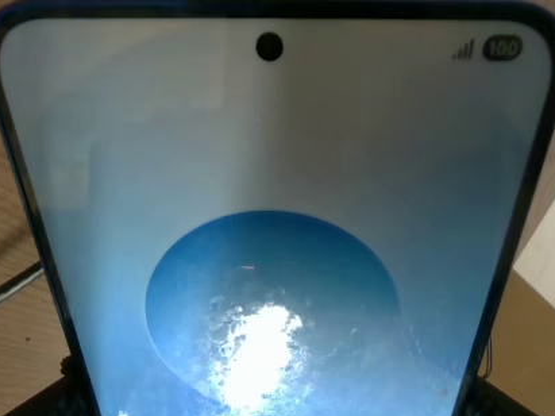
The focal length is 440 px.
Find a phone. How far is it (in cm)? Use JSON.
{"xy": [276, 153], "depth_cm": 6.6}
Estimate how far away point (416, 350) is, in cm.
8.2
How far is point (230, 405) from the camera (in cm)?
9.0
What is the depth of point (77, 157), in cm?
6.7
